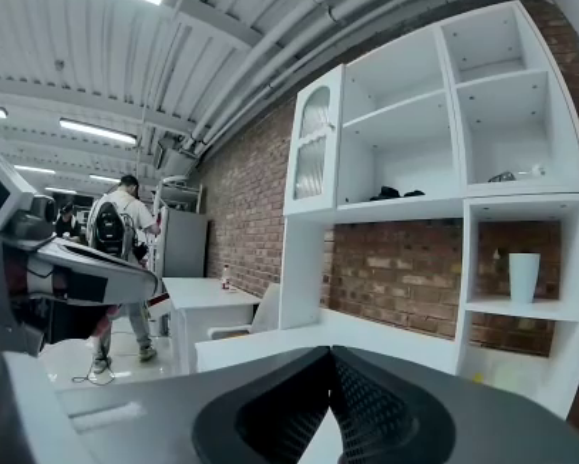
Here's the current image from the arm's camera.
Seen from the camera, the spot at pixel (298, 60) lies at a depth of 147.3 centimetres.
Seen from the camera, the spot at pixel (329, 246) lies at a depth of 115.3 centimetres.
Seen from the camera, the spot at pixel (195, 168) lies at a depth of 420.5 centimetres.
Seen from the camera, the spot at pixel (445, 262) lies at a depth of 66.0 centimetres.
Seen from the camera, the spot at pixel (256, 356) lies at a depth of 65.8 centimetres.
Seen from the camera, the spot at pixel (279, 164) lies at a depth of 168.8 centimetres.
